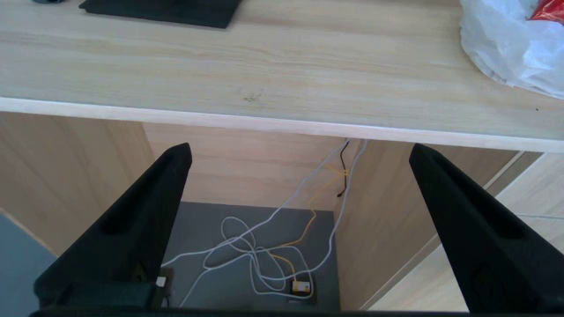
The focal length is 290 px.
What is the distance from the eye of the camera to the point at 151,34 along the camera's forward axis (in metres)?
0.370

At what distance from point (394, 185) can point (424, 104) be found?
1.332ft

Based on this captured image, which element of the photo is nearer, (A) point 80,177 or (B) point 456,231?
(B) point 456,231

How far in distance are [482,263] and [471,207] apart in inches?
0.70

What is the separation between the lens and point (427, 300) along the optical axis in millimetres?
746

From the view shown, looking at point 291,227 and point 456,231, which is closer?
point 456,231

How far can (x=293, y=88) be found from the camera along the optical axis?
0.312m

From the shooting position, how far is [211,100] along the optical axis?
11.18 inches

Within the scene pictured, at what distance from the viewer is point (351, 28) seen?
0.437 meters

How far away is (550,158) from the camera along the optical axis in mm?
327

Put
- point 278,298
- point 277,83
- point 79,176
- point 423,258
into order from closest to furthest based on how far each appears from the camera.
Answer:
point 277,83, point 423,258, point 79,176, point 278,298

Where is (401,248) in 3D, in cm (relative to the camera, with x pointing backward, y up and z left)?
(-63.7, -18.7, -26.4)

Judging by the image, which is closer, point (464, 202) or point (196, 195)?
point (464, 202)

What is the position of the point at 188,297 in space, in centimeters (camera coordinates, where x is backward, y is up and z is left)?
(-107.7, -49.6, 34.6)

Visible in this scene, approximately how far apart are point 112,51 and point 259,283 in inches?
38.04

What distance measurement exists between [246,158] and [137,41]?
679mm

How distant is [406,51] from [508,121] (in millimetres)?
161

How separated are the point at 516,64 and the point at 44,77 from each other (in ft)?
1.692

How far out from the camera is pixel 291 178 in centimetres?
109.6

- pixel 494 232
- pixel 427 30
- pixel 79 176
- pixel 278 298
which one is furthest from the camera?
pixel 278 298

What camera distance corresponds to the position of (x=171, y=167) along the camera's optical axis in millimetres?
111

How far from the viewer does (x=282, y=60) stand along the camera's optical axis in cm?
35.2

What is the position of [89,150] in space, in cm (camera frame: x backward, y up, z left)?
(-66.1, 3.1, 43.9)
